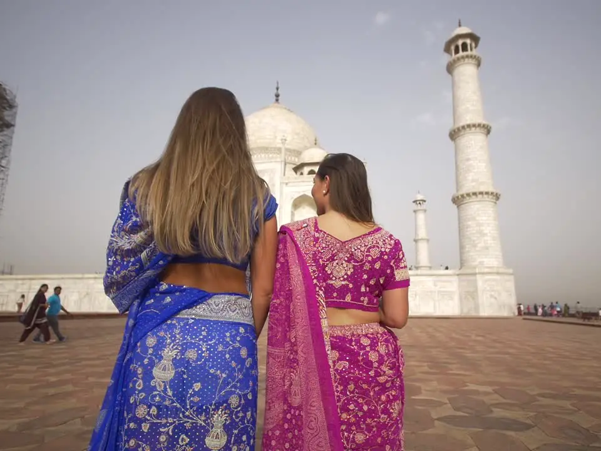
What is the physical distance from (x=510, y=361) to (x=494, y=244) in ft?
46.2

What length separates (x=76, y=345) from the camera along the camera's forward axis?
712 cm

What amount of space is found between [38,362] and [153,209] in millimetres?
5218

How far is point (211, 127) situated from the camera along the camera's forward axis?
53.0 inches

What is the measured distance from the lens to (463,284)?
18.0m

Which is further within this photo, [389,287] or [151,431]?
[389,287]

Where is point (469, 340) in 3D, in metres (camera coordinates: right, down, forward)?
(3.45, 2.34, 7.71)

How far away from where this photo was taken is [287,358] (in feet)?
5.06

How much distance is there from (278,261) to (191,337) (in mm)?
513

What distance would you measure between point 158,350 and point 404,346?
6314 mm

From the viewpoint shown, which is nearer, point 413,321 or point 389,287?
point 389,287

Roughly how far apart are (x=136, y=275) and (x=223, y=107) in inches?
25.2

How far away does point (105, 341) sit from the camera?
7895 mm

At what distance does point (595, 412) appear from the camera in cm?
276

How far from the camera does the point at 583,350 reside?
6159mm

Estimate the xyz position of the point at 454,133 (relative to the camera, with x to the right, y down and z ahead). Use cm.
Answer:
(790, -472, 1938)

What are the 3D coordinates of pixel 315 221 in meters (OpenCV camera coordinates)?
(0.07, -0.02, 1.66)

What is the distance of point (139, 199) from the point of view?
1.31 metres

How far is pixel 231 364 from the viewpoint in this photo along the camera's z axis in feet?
3.91

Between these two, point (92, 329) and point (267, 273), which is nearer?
point (267, 273)

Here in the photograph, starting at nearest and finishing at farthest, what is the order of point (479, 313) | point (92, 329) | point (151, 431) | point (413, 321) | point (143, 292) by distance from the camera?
point (151, 431) → point (143, 292) → point (92, 329) → point (413, 321) → point (479, 313)

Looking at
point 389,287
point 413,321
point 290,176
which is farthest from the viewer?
point 290,176

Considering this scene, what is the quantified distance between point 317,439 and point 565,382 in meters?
3.63
